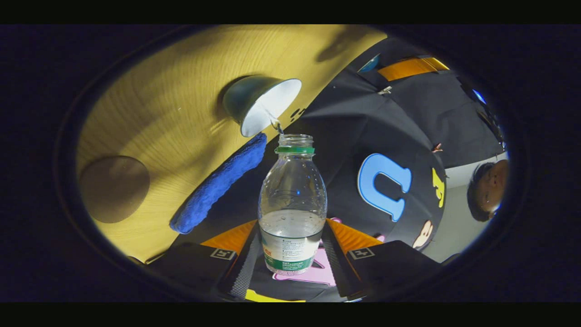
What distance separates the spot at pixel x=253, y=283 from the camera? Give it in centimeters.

36.6 centimetres

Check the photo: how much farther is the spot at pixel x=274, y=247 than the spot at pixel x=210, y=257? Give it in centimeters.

5.1 centimetres

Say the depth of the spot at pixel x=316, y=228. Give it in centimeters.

11.8 centimetres

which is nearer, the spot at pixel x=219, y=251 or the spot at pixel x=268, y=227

The spot at pixel x=219, y=251

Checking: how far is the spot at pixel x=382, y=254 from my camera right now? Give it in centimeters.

6.6 centimetres

